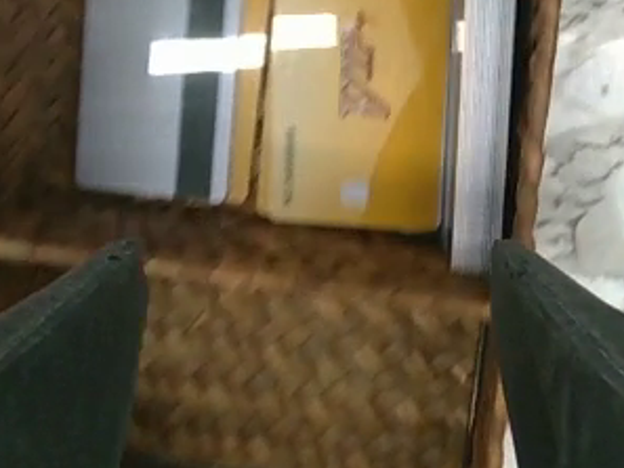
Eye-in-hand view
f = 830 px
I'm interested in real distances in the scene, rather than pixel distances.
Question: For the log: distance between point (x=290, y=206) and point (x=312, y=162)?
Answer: 1.6 cm.

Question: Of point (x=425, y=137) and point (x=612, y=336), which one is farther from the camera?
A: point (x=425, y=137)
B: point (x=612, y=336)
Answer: A: point (x=425, y=137)

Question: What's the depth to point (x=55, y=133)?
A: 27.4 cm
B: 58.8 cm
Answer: A: 27.4 cm

